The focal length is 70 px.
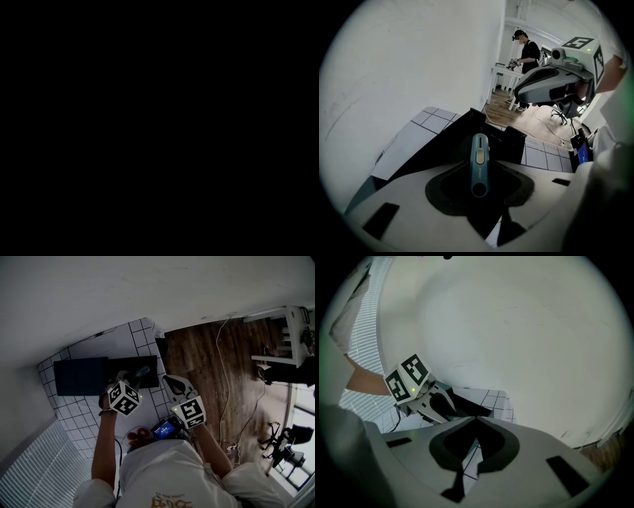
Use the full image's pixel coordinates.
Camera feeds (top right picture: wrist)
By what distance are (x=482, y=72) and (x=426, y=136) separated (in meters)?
0.78

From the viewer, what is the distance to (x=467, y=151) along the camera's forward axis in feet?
0.50

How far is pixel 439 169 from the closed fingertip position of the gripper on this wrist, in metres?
0.07

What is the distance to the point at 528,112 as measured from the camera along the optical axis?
1.54 m

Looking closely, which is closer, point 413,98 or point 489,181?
point 489,181

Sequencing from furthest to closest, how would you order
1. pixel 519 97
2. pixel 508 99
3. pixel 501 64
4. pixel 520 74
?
1. pixel 508 99
2. pixel 501 64
3. pixel 520 74
4. pixel 519 97

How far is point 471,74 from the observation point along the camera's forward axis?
443mm

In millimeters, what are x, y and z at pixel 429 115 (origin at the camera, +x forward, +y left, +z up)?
(192, 139, 30)

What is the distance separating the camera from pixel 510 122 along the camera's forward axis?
1230 millimetres

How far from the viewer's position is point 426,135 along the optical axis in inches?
5.88

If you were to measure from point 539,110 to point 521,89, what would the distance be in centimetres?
236.3

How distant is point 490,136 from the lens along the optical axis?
16.8 cm

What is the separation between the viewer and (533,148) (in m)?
0.16

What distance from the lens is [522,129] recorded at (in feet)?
3.82

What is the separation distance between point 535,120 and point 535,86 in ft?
5.75

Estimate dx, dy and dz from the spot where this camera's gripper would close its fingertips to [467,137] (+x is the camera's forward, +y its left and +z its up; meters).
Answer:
(0.064, 0.031, 0.025)

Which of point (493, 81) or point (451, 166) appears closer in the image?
point (451, 166)

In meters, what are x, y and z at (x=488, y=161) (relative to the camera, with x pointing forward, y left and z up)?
(0.099, -0.016, -0.052)

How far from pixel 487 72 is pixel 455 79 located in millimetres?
709

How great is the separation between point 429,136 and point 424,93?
0.14 metres

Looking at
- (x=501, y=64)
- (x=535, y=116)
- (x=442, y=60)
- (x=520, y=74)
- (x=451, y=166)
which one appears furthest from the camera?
(x=535, y=116)

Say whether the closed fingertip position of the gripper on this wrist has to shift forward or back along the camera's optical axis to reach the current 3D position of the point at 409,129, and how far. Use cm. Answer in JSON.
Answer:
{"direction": "forward", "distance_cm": 3.9}

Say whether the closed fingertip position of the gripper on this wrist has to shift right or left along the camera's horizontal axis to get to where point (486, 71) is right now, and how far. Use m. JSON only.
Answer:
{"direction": "right", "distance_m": 0.107}

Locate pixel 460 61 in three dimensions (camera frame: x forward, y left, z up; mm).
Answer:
(283, 81, 304)

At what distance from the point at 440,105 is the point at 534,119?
180.3 cm

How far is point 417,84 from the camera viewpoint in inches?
6.00
